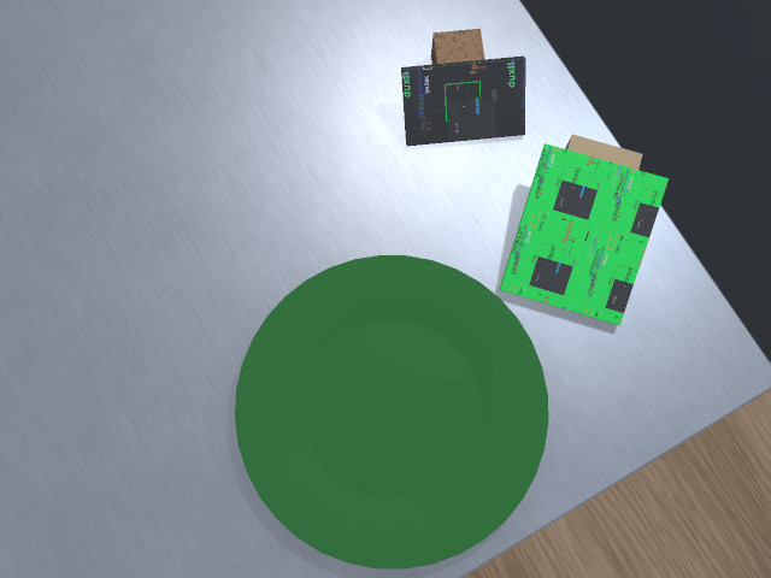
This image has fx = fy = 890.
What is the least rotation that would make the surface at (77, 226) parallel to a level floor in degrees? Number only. 0
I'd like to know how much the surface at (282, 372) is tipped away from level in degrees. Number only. 13
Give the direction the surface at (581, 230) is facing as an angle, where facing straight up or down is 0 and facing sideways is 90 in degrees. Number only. 23
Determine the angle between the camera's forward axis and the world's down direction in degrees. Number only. 14
